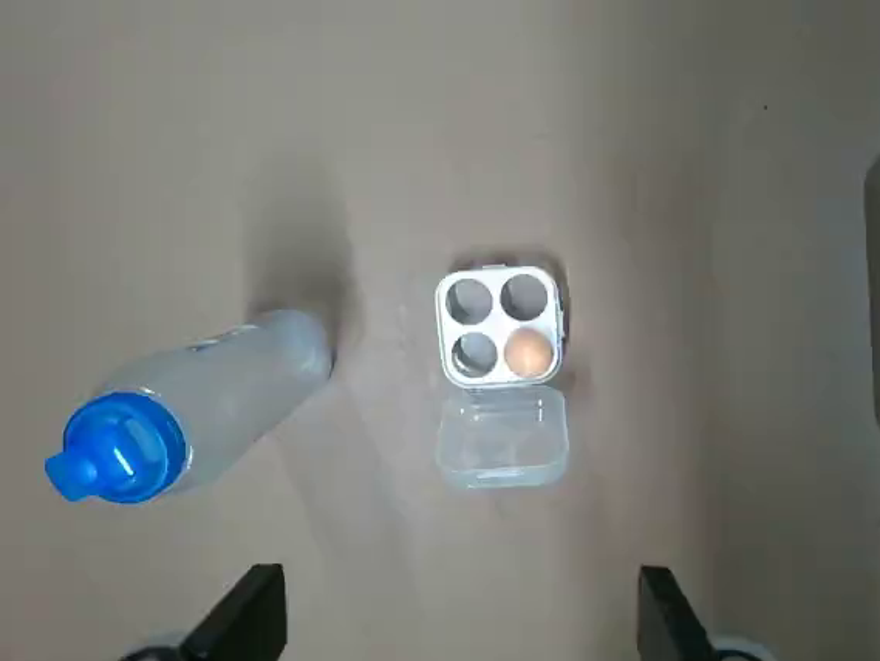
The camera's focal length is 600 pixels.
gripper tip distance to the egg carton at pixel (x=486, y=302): 0.387 metres.
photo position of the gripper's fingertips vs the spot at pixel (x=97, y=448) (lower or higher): Lower.
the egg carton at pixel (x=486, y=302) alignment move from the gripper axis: Left by 0.008 metres; up by 0.071 metres.
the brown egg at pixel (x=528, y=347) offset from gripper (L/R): Right by 0.028 metres.
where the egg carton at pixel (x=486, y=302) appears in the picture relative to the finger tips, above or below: Above.
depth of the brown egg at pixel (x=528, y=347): 0.507 metres.
